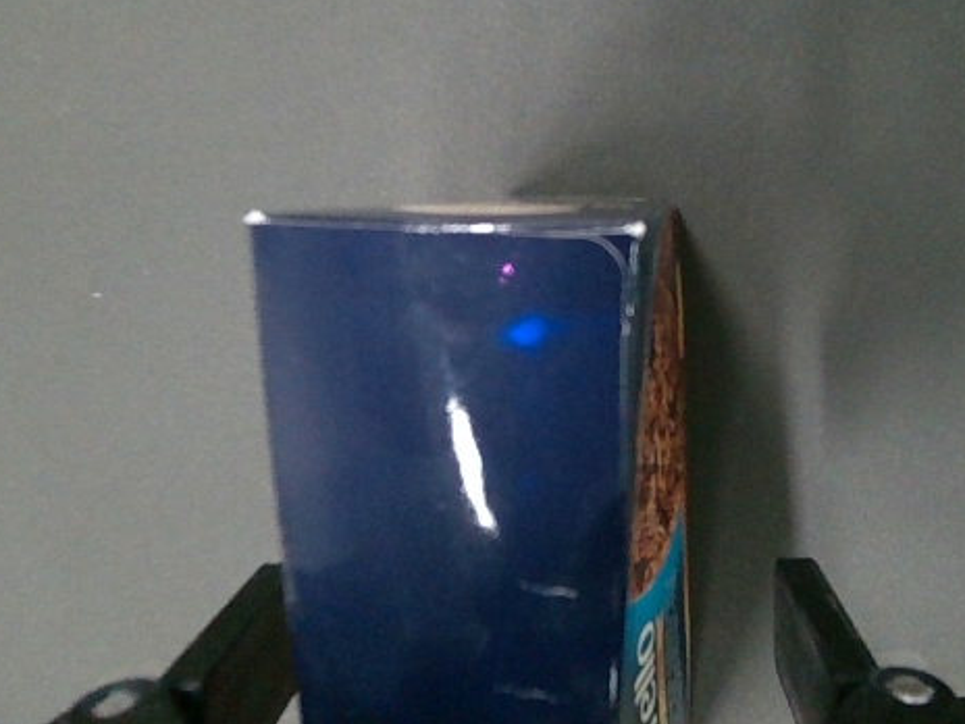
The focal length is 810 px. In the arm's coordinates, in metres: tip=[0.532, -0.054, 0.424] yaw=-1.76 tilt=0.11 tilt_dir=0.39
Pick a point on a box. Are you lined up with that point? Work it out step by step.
Box: pixel (466, 500)
Going straight down, the gripper lands at: (532, 560)
Gap right in the image ≈ -0.002 m
Gap up in the image ≈ 0.029 m
Image right, in the arm's axes = (cos(yaw), sin(yaw)) = (cos(-1.76), sin(-1.76)) = (-0.188, -0.982)
Image up, in the arm's axes = (-sin(yaw), cos(yaw)) = (0.982, -0.188)
Move = gap right × image right + gap up × image up = -0.002 × (-0.188, -0.982) + 0.029 × (0.982, -0.188) = (0.029, -0.003) m
Goal = tip + move = (0.532, -0.054) + (0.029, -0.003) = (0.561, -0.057) m
Distance to move = √(0.029² + (-0.003)²) = 0.029 m
Lined up (within 0.02 m)? 0.029 ≥ 0.02, so no
